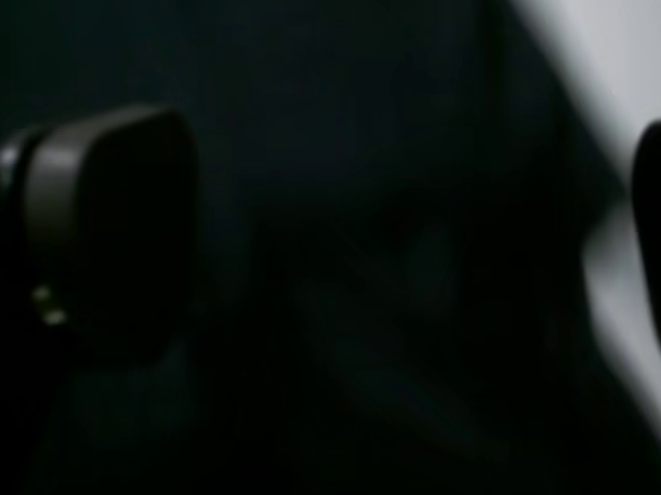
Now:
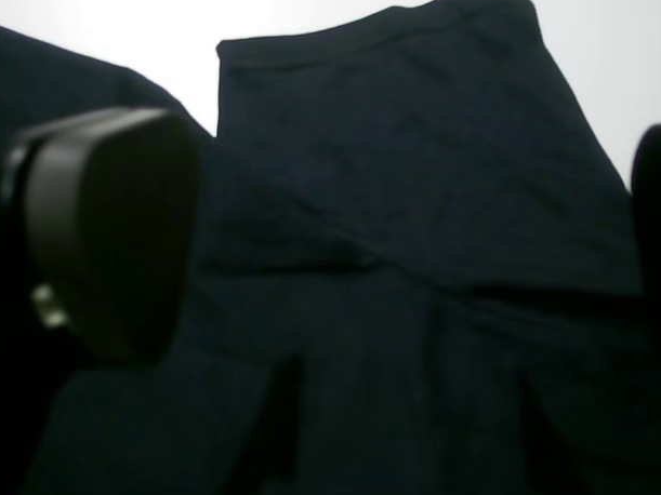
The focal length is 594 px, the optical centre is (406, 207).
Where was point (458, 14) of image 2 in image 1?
out of view
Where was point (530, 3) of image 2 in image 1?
out of view
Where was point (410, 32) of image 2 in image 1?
out of view
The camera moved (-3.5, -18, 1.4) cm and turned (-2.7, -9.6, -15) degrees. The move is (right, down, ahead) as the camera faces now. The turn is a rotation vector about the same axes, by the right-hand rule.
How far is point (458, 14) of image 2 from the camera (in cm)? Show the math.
Same point in image 1: out of view, so can't triangulate
Depth by eye: about 33.9 cm
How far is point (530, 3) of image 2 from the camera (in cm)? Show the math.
Same point in image 1: out of view, so can't triangulate
Depth by eye: about 34.9 cm
